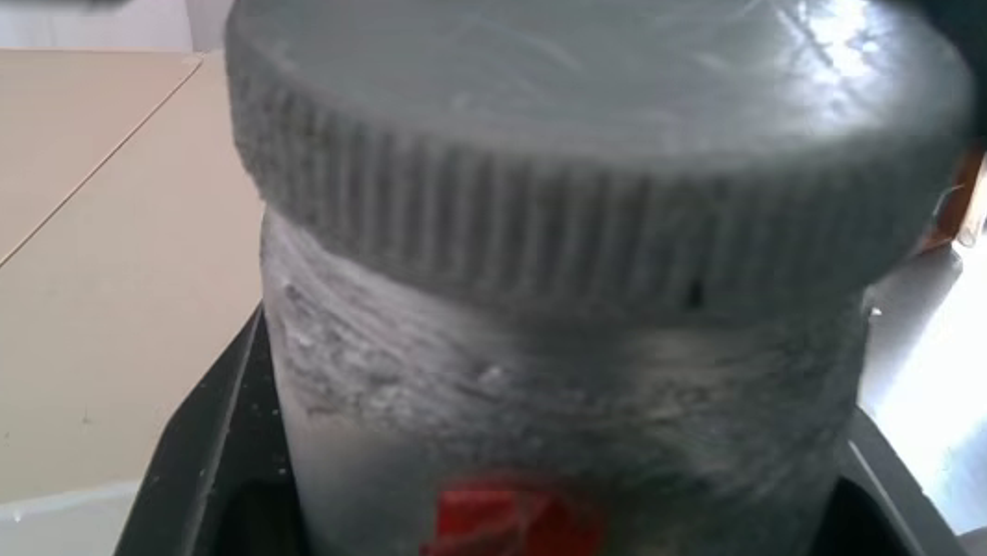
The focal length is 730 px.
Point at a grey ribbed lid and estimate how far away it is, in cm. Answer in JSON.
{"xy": [576, 123], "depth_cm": 5.0}
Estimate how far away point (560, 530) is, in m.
0.061
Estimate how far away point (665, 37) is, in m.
0.061
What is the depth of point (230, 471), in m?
0.062
